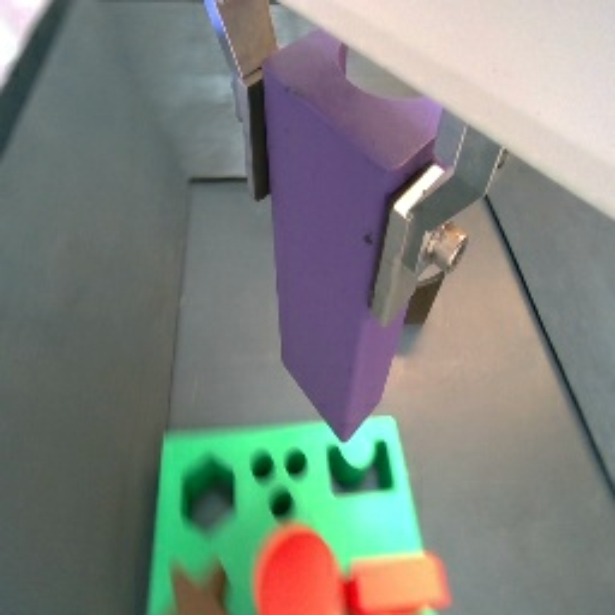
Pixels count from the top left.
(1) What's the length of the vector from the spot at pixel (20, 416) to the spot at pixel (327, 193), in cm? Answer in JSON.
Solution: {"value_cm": 29.5}
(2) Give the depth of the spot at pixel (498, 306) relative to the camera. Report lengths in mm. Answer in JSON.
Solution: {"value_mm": 530}
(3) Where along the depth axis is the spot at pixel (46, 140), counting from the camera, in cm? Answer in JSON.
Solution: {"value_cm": 39.4}
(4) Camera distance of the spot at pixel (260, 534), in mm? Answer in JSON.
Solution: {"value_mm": 325}
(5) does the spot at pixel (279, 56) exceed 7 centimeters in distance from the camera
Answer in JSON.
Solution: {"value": true}
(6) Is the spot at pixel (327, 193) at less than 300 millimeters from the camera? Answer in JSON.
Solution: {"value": true}
